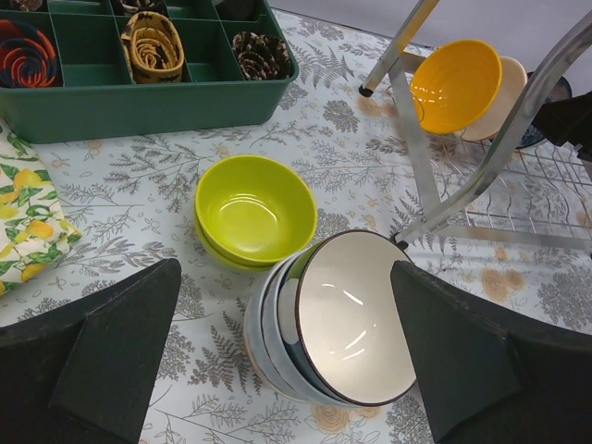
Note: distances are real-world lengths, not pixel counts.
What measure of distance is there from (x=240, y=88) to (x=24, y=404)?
1.206 feet

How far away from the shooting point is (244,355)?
342mm

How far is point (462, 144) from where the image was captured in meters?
0.595

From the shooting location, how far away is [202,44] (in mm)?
454

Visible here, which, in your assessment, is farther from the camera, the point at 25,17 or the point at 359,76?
the point at 359,76

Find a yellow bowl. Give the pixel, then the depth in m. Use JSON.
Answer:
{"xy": [453, 83], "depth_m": 0.488}

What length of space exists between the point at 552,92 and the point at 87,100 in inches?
23.30

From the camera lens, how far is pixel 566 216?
1.974 feet

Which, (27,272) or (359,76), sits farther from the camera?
(359,76)

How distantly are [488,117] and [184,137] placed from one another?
0.398 metres

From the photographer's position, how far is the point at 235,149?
1.452ft

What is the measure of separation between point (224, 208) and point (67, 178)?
0.530 feet

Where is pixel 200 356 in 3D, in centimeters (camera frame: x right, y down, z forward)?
(-8.1, 12.0, 33.0)

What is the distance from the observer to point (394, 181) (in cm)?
50.6

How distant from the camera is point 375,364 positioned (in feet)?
0.880

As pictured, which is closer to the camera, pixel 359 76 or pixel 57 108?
pixel 57 108

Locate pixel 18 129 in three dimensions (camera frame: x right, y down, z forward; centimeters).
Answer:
(-25.7, -9.0, 34.0)

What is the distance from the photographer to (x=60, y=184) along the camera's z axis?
0.356 metres
